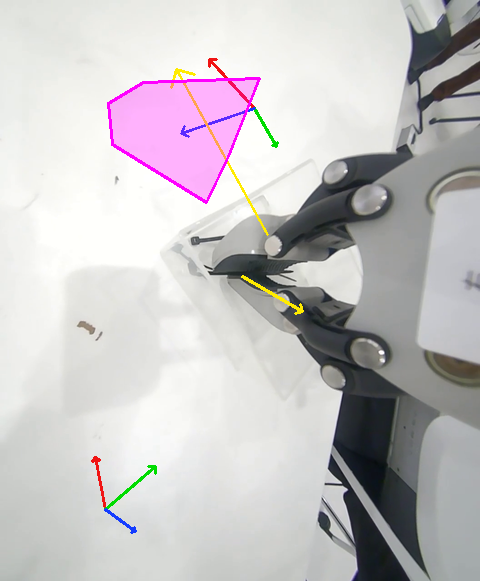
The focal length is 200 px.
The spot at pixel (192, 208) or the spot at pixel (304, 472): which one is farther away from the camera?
The spot at pixel (304, 472).
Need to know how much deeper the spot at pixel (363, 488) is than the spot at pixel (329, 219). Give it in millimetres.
260 millimetres.
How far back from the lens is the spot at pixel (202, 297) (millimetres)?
130 millimetres.
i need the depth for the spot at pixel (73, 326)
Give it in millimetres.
99 millimetres.
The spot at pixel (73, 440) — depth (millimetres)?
96 millimetres.
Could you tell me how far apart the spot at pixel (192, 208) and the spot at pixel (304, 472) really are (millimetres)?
217 millimetres.
